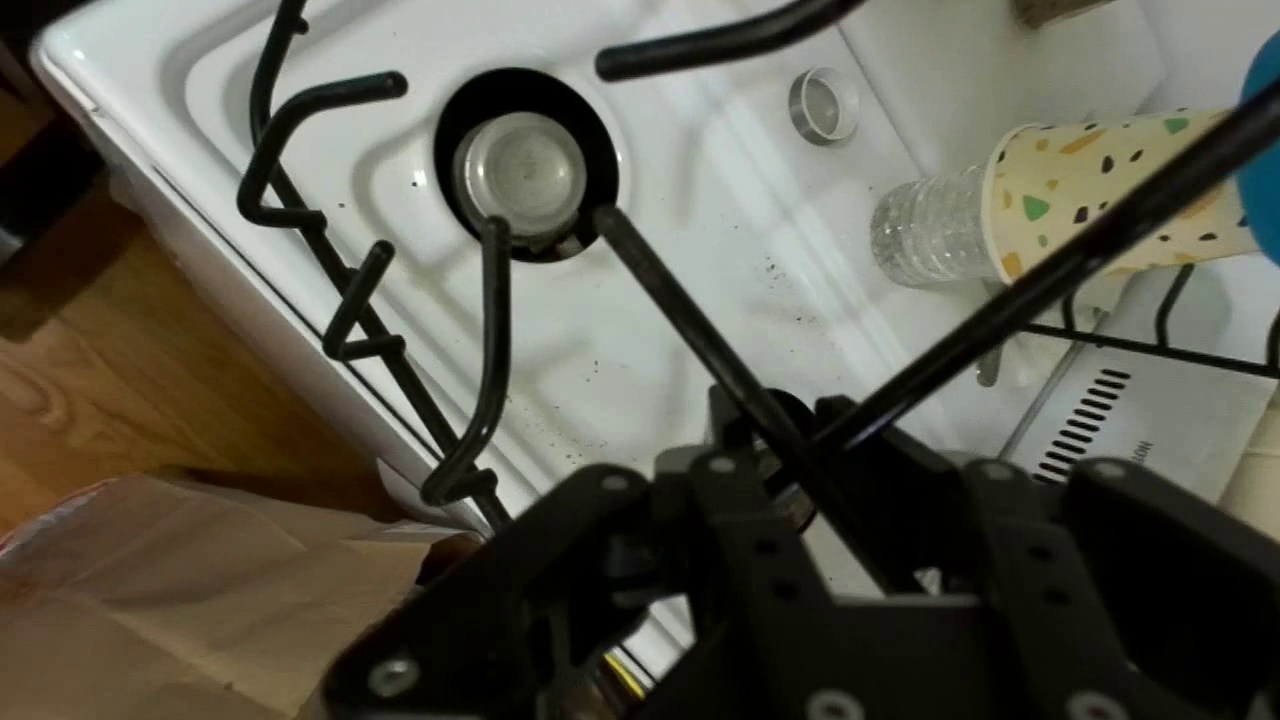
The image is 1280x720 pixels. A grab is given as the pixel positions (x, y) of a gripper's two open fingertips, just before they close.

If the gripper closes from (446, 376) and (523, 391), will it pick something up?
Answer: Yes

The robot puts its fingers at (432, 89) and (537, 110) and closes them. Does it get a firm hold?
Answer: No

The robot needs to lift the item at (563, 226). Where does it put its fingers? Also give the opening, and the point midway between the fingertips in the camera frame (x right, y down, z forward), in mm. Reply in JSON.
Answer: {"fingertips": [[435, 313], [547, 320]], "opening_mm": 58, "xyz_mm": [-76, -23, 368]}

